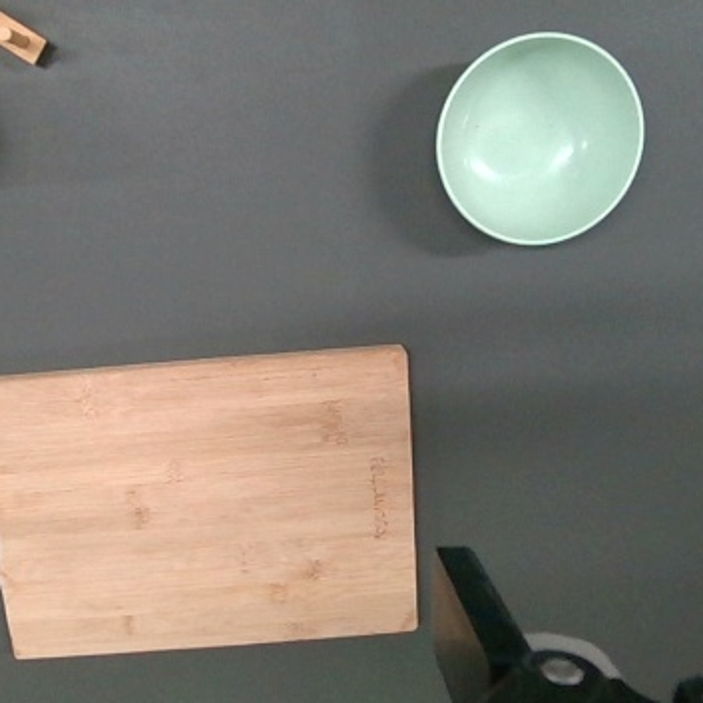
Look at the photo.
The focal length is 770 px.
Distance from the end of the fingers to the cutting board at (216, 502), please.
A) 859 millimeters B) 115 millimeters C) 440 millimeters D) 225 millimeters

C

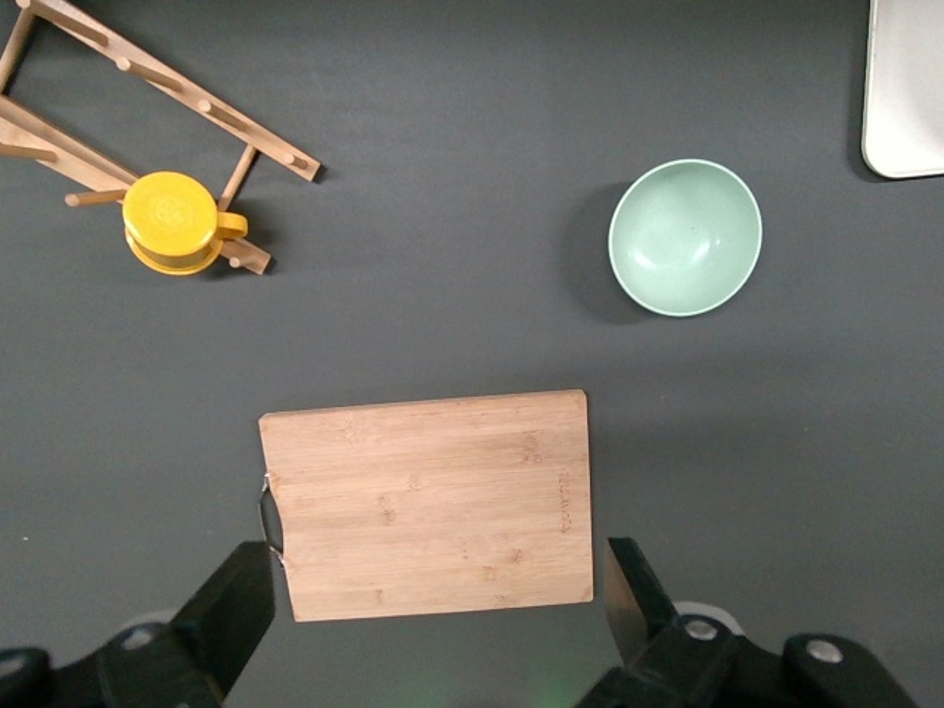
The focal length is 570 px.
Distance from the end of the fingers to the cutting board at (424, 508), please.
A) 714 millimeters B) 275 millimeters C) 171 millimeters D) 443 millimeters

D

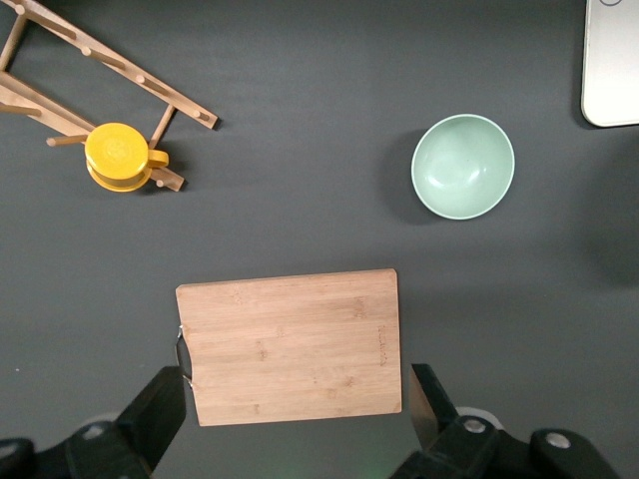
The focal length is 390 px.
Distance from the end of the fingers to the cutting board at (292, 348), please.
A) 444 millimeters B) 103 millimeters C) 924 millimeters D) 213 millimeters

A

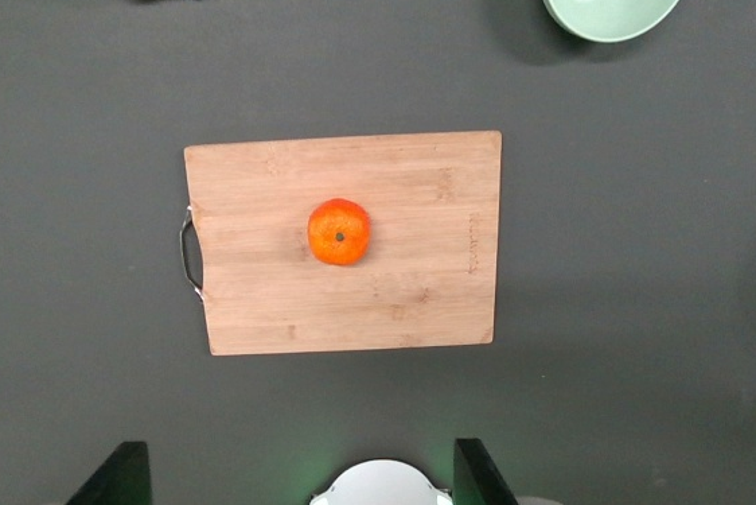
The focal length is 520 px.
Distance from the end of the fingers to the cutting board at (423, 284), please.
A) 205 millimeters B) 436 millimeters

B

